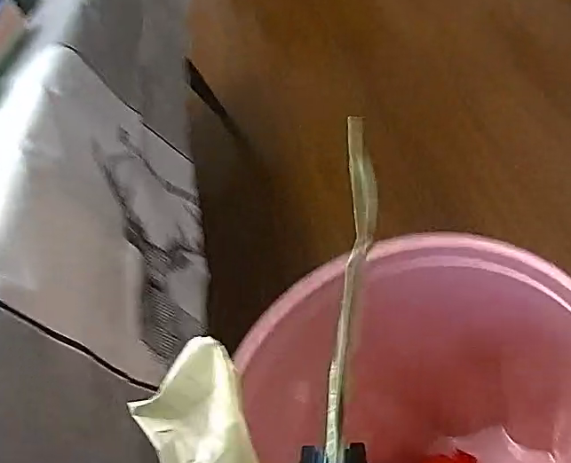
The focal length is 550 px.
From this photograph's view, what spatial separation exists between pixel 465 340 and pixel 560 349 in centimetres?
8.6

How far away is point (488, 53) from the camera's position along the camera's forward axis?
2.719ft

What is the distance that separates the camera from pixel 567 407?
31.7 centimetres

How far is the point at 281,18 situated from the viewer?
3.970 feet

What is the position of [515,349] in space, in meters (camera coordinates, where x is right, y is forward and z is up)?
(0.155, 0.339, -0.076)

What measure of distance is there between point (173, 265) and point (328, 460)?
0.408 metres

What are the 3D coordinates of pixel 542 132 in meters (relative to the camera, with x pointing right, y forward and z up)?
(0.345, 0.684, 0.148)

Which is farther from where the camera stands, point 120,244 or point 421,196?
point 421,196

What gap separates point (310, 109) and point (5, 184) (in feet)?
2.151

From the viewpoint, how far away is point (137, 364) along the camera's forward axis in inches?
15.54

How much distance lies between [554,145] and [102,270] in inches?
22.72

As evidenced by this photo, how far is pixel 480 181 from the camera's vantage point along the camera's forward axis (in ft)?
2.233

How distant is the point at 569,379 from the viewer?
292 mm

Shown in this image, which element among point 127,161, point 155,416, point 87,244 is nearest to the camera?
point 155,416

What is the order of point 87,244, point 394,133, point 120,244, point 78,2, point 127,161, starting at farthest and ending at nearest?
point 394,133 → point 78,2 → point 127,161 → point 120,244 → point 87,244

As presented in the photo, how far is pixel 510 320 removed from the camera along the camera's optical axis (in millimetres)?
318

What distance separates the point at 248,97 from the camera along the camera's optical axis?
105.1cm

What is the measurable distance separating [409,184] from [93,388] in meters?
0.521

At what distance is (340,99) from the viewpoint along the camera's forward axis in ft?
2.996

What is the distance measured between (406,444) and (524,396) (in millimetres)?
123

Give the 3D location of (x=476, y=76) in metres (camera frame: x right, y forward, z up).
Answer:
(0.293, 0.807, 0.255)

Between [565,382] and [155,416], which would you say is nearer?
[155,416]

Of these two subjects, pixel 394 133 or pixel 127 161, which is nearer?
pixel 127 161
